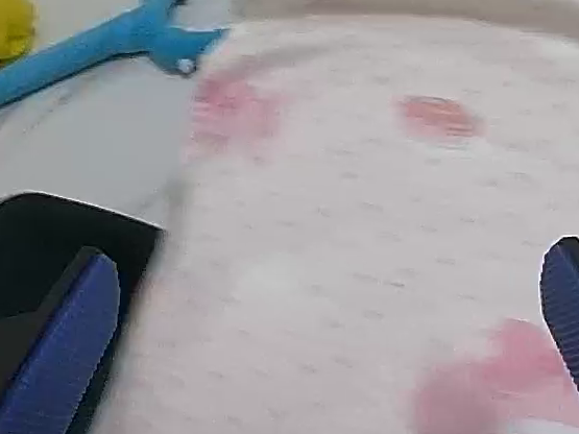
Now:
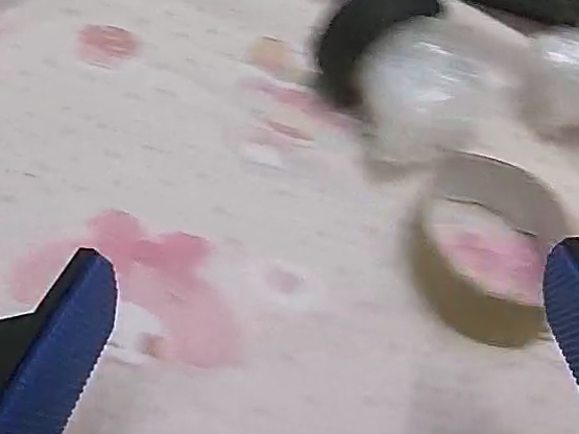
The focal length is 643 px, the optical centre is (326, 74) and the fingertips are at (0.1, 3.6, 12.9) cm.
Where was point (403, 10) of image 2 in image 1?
out of view
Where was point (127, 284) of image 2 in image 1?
[539, 400]
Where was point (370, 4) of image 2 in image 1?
out of view
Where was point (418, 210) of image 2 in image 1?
out of view
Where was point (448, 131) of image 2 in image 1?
out of view
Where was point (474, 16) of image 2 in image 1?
out of view
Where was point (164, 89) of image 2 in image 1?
[522, 173]
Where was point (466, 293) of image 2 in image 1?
out of view
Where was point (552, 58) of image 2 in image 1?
out of view
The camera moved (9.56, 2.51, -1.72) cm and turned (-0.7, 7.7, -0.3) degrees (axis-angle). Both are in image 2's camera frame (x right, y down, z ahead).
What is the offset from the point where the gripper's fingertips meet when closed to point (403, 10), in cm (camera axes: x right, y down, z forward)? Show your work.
Same point in image 1: out of view, so can't triangulate
Estimated depth ≈ 20.7 cm
Right of the camera = (x - centre x) * depth / focal length = (403 - 326) * 20.7 / 643 = 2.5 cm
Down from the camera = (y - centre y) * depth / focal length = (10 - 74) * 20.7 / 643 = -2.1 cm
From the fingertips = (right, down, depth) - fingertips = (2.5, -2.1, 20.7) - (0.1, 3.6, 12.9) = (2.4, -5.7, 7.8) cm
Between the fingers? no
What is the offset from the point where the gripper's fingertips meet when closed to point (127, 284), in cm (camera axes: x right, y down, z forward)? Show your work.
Same point in image 1: (539, 400)
Lens distortion: too large to triangulate
Estimated depth ≈ 17.3 cm
Right of the camera ≈ -5.8 cm
Down from the camera ≈ 6.1 cm
From the fingertips = (right, down, depth) - fingertips = (-5.8, 6.1, 17.3) - (0.1, 3.6, 12.9) = (-5.9, 2.5, 4.4) cm
Between the fingers? no
